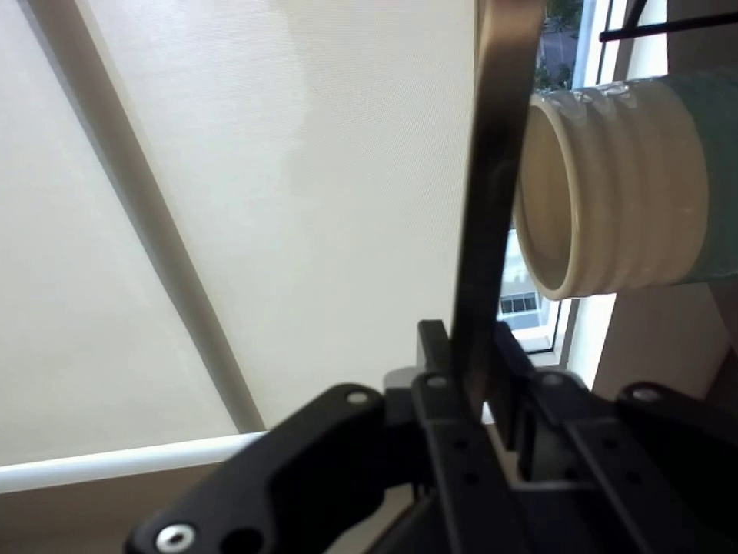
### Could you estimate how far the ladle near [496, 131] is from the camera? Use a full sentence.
The camera is separated from the ladle near [496, 131] by 4.6 inches.

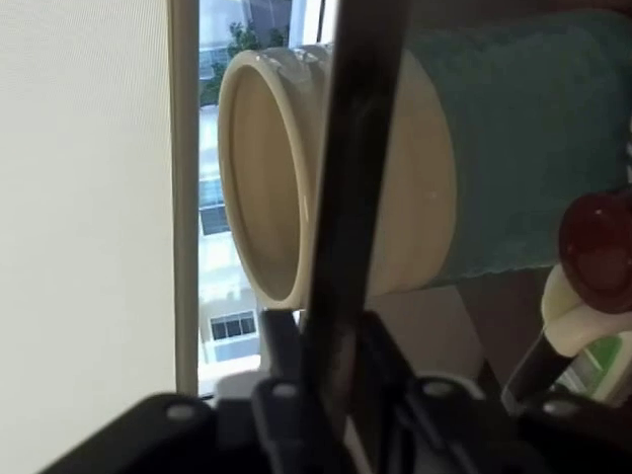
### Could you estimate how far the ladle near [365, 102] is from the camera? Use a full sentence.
The camera is separated from the ladle near [365, 102] by 4.9 inches.

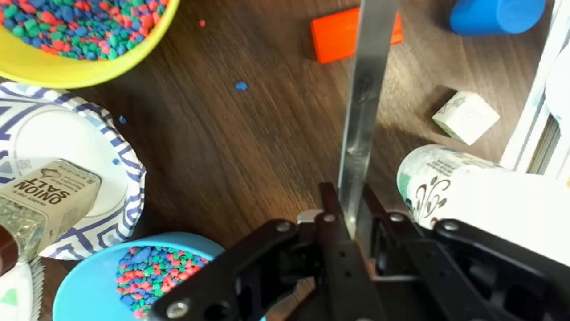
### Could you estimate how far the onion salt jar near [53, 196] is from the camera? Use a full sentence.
The camera is separated from the onion salt jar near [53, 196] by 9.8 inches.

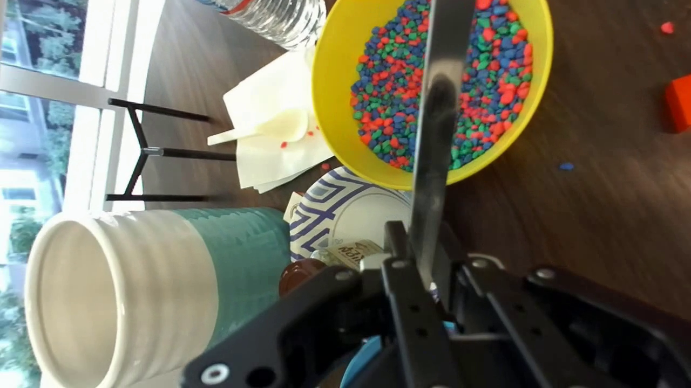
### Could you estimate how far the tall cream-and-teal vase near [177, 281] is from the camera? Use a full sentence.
The camera is separated from the tall cream-and-teal vase near [177, 281] by 10.4 inches.

